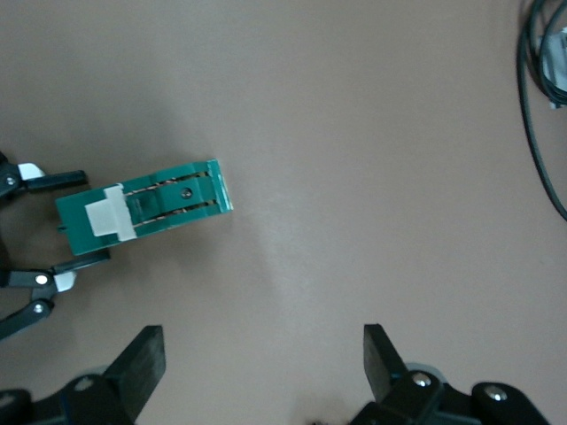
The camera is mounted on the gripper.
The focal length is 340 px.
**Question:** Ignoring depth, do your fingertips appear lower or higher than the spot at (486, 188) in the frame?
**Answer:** Lower

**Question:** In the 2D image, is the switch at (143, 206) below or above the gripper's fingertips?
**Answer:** Above

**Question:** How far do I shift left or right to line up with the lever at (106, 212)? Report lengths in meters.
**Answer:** Left: 0.109 meters

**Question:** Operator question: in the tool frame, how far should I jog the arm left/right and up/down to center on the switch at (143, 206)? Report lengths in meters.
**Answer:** Left: 0.093 meters; up: 0.055 meters

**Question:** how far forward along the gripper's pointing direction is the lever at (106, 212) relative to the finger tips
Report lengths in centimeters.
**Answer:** 7.3 centimeters

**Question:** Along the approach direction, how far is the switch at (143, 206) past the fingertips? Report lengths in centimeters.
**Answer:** 9.4 centimeters

